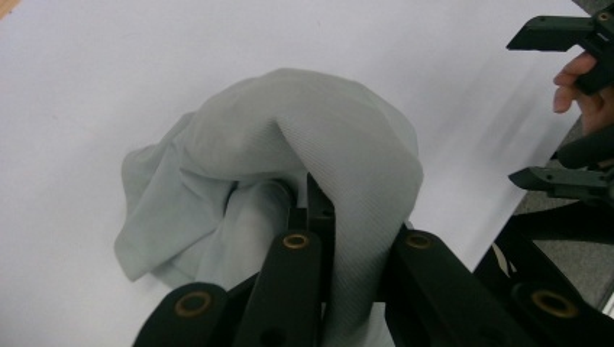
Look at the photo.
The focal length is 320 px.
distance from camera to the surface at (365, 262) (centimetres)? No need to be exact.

About 8 centimetres.

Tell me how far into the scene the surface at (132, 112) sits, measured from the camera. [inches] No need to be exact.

About 12 inches.

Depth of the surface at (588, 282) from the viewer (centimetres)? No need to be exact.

About 98 centimetres.

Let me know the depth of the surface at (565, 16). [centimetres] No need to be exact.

About 20 centimetres.

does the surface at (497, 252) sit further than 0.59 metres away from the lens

No.

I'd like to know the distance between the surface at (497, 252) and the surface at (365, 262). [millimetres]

About 484 millimetres.

